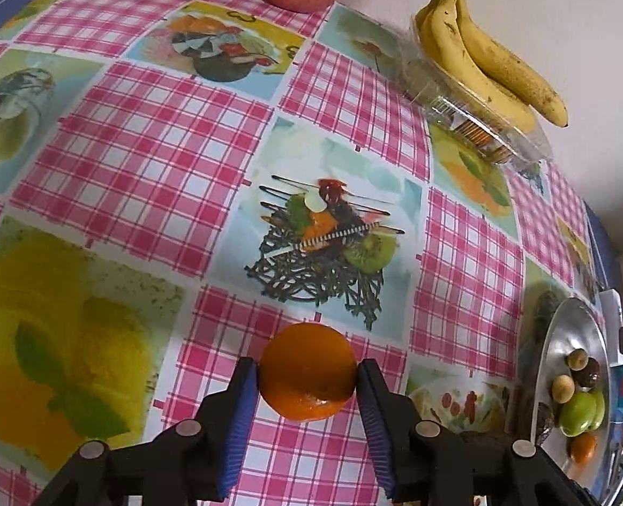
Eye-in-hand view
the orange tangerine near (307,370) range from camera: 4.3 inches.
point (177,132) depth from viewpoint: 6.9 inches.
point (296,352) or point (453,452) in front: Point (453,452).
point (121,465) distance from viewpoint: 2.2 inches.
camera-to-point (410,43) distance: 9.9 inches.
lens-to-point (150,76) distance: 7.1 inches.
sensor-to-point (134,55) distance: 7.1 inches.
